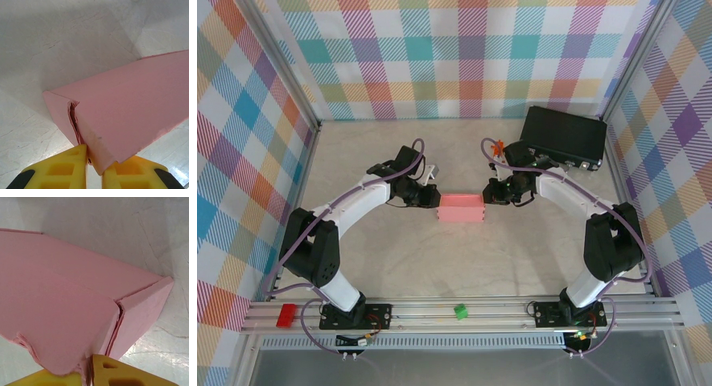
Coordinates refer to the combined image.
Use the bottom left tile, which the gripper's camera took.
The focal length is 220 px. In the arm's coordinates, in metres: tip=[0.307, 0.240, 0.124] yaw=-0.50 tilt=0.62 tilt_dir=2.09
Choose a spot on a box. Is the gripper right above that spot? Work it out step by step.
Box: pixel (32, 291)
Spot straight below the gripper: (115, 343)
Error right in the picture ≈ -0.036 m
Error up in the picture ≈ 0.030 m
Picture right, in the arm's axes = (cos(yaw), sin(yaw)) = (cos(-0.50), sin(-0.50)) = (0.878, -0.479)
Picture up, in the arm's axes = (-sin(yaw), cos(yaw)) = (0.479, 0.878)
Move = error right × picture right + error up × picture up = -0.036 × (0.878, -0.479) + 0.030 × (0.479, 0.878) = (-0.017, 0.044) m
New position = tip + move = (0.307, 0.240) + (-0.017, 0.044) = (0.290, 0.284) m
Length of the move = √((-0.017)² + 0.044²) = 0.047 m
Lined up (within 0.02 m)? 0.047 ≥ 0.02, so no
